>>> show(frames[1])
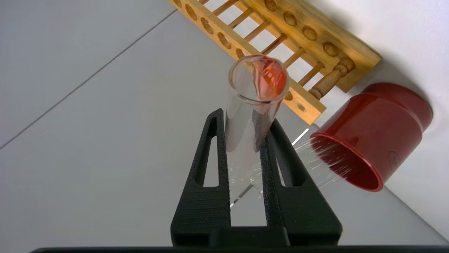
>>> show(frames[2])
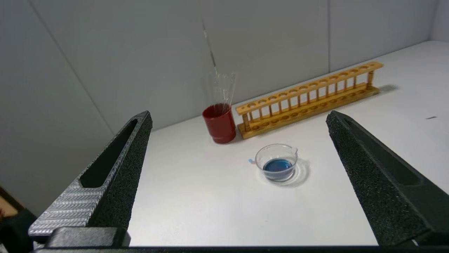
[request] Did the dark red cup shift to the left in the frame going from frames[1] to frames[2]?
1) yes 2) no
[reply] 1
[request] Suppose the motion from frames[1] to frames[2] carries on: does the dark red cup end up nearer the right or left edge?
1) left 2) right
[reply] 1
